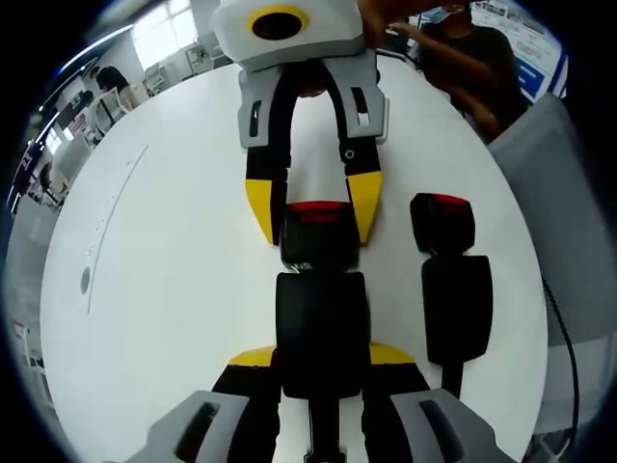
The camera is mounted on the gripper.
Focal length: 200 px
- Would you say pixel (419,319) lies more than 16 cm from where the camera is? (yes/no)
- no
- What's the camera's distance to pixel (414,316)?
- Along the camera's viewing axis, pixel (414,316) is 13 cm out.
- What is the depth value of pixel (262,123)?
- The image puts pixel (262,123) at a depth of 11 cm.
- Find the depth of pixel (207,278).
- Seen from the camera, pixel (207,278) lies at a depth of 14 cm.
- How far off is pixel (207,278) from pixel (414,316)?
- Between pixel (414,316) and pixel (207,278), the distance is 16 cm.
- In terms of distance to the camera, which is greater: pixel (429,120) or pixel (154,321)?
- Of pixel (429,120) and pixel (154,321), the one with the larger depth is pixel (429,120).
